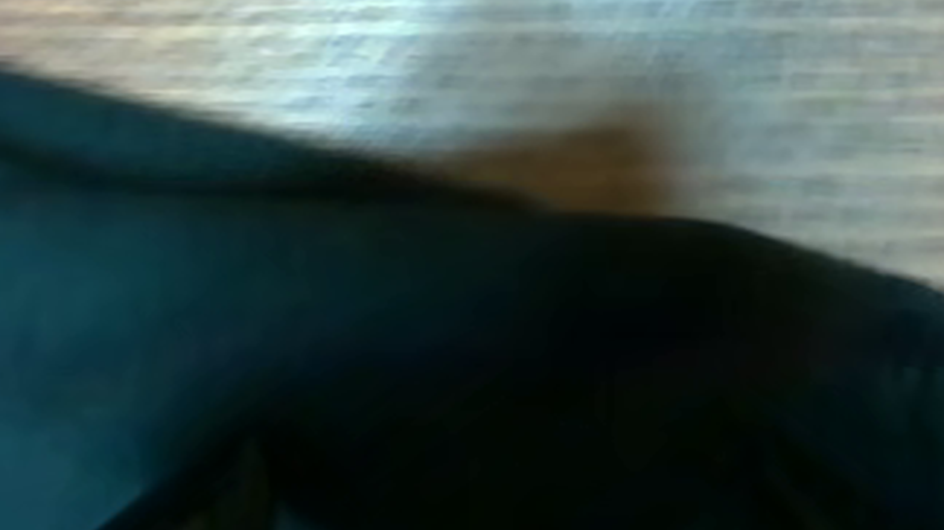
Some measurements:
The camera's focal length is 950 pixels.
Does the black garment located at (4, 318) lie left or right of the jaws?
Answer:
Left
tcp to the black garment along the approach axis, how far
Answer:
1.1 inches
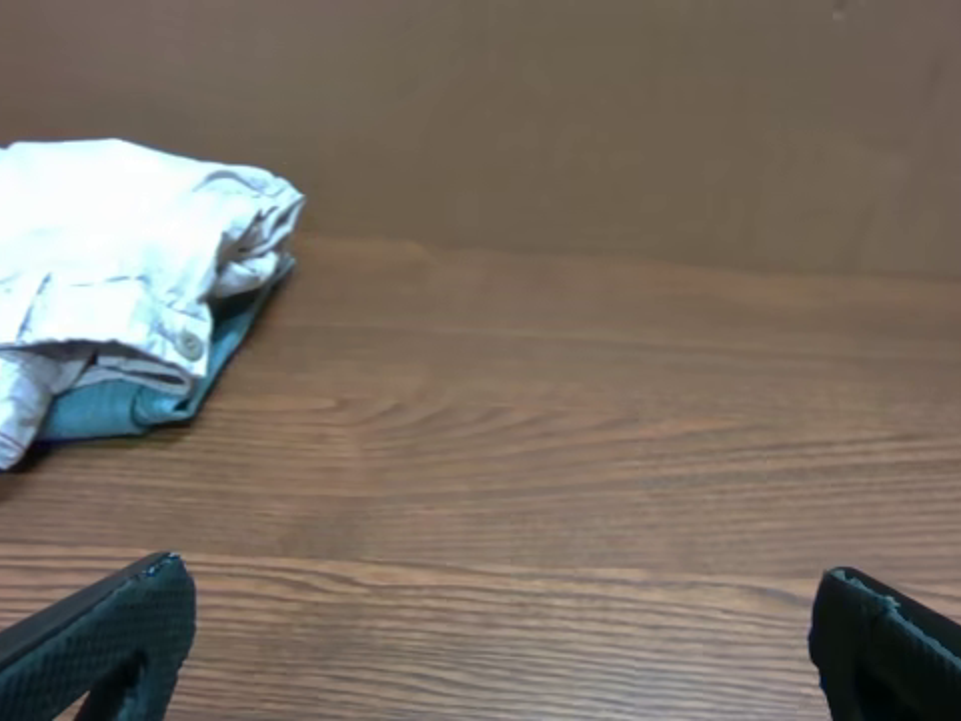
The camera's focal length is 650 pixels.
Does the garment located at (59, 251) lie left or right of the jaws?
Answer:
Left
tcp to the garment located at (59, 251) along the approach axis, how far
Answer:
10.3 inches
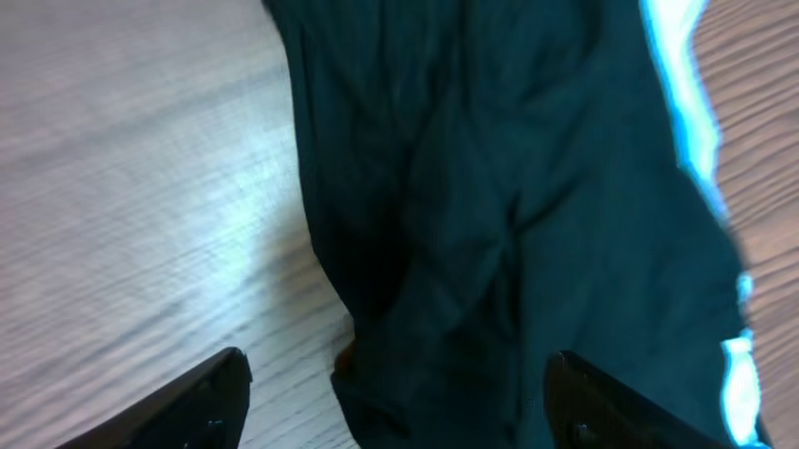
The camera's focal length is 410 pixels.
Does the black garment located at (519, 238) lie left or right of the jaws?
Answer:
Right
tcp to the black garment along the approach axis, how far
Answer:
4.3 inches
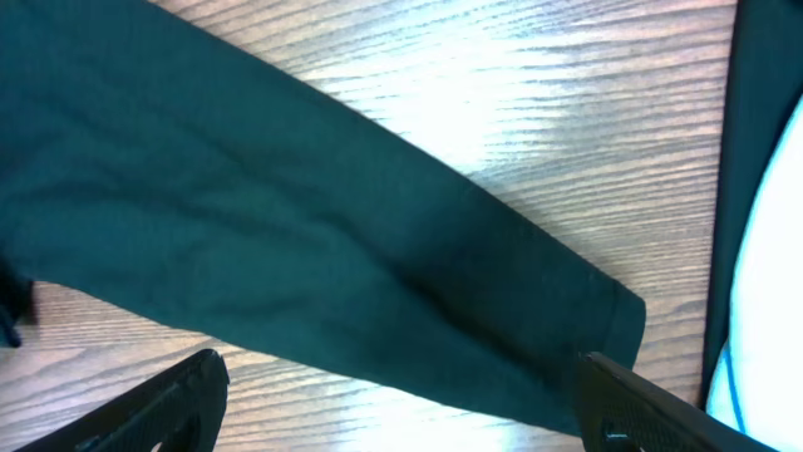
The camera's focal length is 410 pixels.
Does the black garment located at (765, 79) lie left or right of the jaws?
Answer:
Right
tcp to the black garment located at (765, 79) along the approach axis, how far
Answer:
5.8 inches
